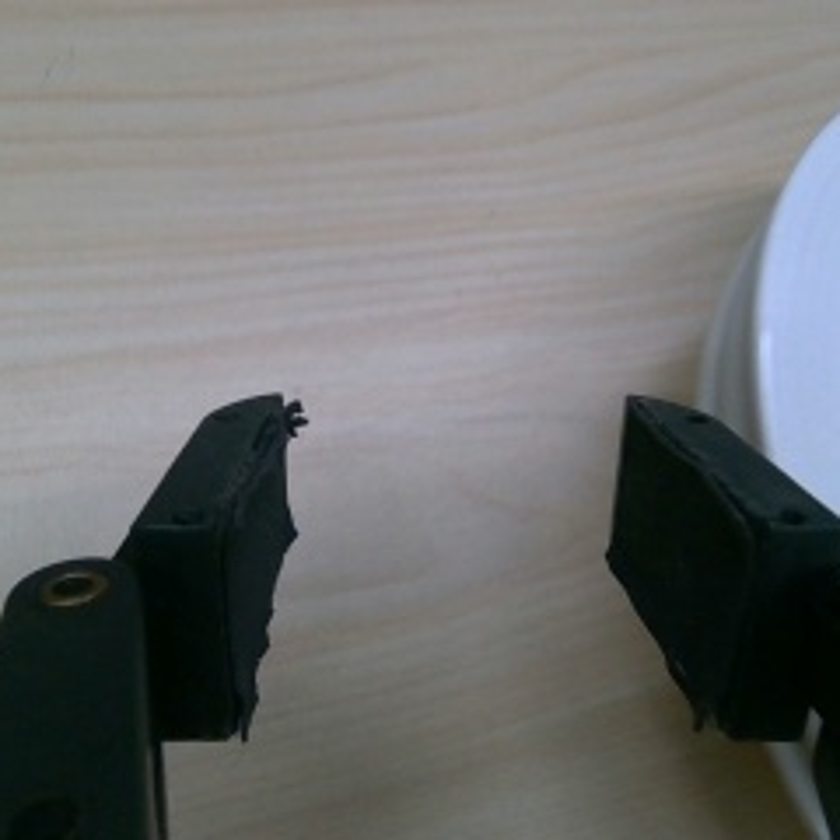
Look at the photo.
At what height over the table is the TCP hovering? The drop is 0.043 meters.
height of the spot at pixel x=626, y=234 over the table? It's 0.000 meters up.
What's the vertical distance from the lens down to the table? It's 0.145 meters up.
